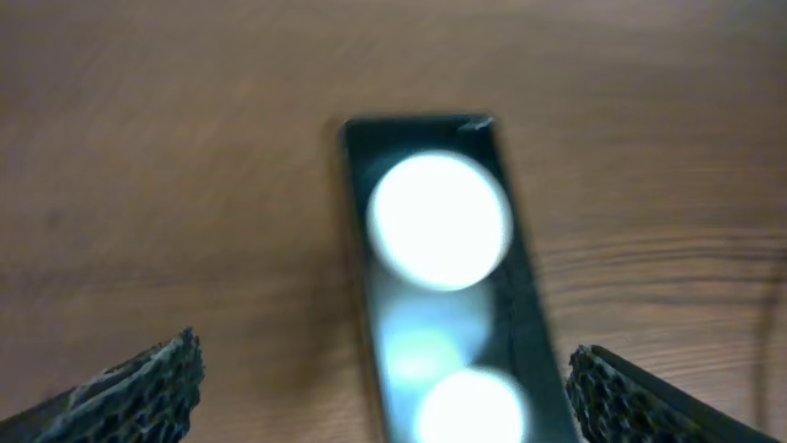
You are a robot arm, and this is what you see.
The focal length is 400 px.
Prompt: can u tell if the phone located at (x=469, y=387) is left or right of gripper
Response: Right!

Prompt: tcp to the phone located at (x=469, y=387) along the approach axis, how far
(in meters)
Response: 0.030 meters in the pointing direction.

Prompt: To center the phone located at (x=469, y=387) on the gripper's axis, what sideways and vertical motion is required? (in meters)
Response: The gripper should go 0.027 meters to the right and 0.042 meters down.

